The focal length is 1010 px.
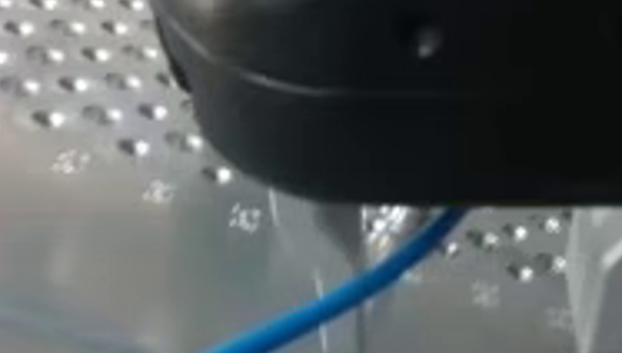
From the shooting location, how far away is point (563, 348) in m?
0.228

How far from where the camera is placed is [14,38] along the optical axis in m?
0.273

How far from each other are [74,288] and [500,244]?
114 mm

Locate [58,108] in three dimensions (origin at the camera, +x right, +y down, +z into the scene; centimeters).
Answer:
(-6.0, -1.6, 25.0)

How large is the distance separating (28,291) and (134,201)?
41mm

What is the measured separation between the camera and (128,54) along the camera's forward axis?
28.5cm

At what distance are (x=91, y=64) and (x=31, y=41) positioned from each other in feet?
0.053

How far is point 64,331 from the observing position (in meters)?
0.183

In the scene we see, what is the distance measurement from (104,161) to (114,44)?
0.199ft

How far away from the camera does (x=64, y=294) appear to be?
7.57 inches

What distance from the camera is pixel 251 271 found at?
8.53 inches

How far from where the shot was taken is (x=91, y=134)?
244mm

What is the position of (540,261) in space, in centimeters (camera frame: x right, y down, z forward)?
(6.0, 2.2, 26.2)

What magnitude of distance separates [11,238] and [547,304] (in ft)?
0.406

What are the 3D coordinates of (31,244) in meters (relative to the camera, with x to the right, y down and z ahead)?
(-0.054, 0.014, 0.202)

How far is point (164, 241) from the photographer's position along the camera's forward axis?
21.6 cm

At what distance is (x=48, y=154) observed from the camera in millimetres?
231
